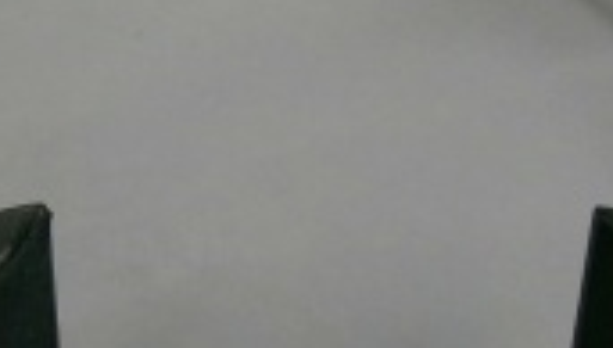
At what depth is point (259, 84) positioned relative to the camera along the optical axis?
0.21 m

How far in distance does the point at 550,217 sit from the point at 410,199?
33 mm

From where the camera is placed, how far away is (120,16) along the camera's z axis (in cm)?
22.8

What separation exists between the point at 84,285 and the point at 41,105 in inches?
2.33

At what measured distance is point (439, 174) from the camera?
0.643 ft

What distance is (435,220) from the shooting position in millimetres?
187

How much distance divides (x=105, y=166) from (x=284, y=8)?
7.6cm

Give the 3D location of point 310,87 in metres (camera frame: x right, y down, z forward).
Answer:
(0.000, -0.023, 0.213)

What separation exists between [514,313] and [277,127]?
0.07 metres

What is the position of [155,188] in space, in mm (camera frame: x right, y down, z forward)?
(-37, 4, 188)

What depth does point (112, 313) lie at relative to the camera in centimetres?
16.6

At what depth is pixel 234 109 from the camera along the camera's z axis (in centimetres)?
20.7

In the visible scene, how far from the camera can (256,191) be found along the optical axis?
0.19 metres

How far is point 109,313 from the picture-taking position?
16.6 cm

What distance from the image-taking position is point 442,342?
0.545ft

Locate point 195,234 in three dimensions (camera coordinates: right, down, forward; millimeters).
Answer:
(-26, 14, 180)

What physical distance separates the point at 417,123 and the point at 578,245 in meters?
0.05

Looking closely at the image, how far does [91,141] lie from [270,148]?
0.05 m
